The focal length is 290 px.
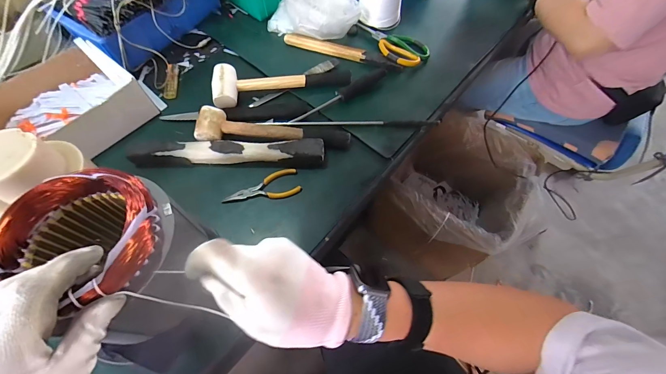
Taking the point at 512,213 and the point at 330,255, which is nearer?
the point at 330,255

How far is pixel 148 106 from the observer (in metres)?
0.533

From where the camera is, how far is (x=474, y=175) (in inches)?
40.68

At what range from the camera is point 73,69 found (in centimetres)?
57.5

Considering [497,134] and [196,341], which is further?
[497,134]

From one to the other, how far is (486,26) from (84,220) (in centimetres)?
96.5

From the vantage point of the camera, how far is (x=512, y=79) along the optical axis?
88.7cm

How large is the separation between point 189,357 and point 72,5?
690 millimetres

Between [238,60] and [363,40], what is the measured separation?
0.272 m

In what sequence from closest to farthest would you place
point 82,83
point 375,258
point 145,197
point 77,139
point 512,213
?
point 145,197
point 77,139
point 82,83
point 512,213
point 375,258

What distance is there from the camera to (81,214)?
31.5 cm

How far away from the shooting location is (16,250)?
265 millimetres

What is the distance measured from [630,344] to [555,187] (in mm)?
1497

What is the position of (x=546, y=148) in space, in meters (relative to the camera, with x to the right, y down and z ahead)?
(0.685, -0.124, 0.944)

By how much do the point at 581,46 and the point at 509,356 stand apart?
67.7 cm

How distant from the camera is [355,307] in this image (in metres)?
0.255

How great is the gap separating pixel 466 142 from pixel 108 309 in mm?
987

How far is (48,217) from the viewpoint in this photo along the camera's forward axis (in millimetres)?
295

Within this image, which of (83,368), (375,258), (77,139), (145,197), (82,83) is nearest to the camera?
(83,368)

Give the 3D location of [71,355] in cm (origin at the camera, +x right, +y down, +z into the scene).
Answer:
(-18.5, 12.0, 20.9)

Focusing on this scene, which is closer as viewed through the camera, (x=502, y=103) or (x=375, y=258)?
(x=502, y=103)

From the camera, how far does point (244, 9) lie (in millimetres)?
702

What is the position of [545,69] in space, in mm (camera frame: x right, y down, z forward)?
(584, -322, 806)
